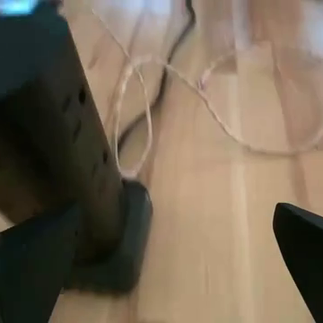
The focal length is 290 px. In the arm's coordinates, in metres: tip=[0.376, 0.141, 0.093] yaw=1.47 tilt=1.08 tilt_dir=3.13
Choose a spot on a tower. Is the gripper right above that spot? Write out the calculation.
Tower: at (24, 135)
Where the gripper would land: (195, 299)
Gap right in the picture ≈ -0.046 m
Gap up in the picture ≈ 0.011 m
Picture right, in the arm's axes = (cos(yaw), sin(yaw)) = (cos(1.47), sin(1.47)) = (0.101, 0.995)
Picture up, in the arm's axes = (-sin(yaw), cos(yaw)) = (-0.995, 0.101)
Move = gap right × picture right + gap up × picture up = -0.046 × (0.101, 0.995) + 0.011 × (-0.995, 0.101) = (-0.016, -0.045) m
Goal = tip + move = (0.376, 0.141) + (-0.016, -0.045) = (0.360, 0.096) m
Length of the move = √((-0.016)² + (-0.045)²) = 0.048 m
Lined up (within 0.02 m)? 0.048 ≥ 0.02, so no
